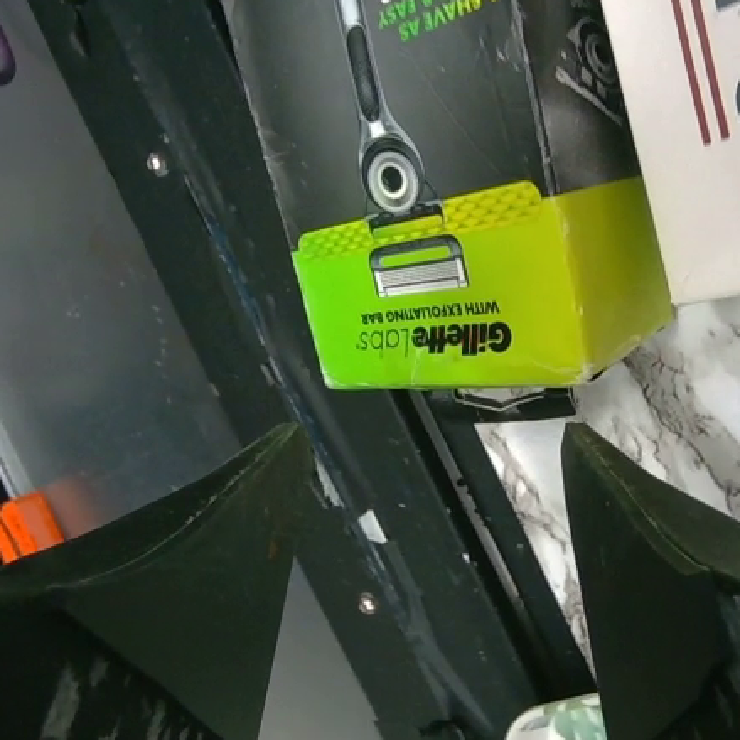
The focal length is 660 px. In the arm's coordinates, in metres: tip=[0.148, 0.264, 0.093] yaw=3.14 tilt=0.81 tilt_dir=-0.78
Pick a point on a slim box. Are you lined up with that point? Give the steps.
Slim box: at (434, 83)
Spot straight below the gripper: (505, 396)
Offset right in the image ≈ -0.020 m
Offset up in the image ≈ 0.077 m
Image right, in the arm's axes = (cos(yaw), sin(yaw)) = (cos(3.14), sin(3.14)) = (-1.000, 0.002)
Image up, in the arm's axes = (-sin(yaw), cos(yaw)) = (-0.002, -1.000)
Move = offset right · image right + offset up · image up = -0.020 · (-1.000, 0.002) + 0.077 · (-0.002, -1.000) = (0.020, -0.077) m
New position = tip + move = (0.148, 0.264) + (0.020, -0.077) = (0.168, 0.187) m
Distance to move = √(0.020² + (-0.077)²) = 0.080 m
Lined up (within 0.02 m)? 0.080 ≥ 0.02, so no
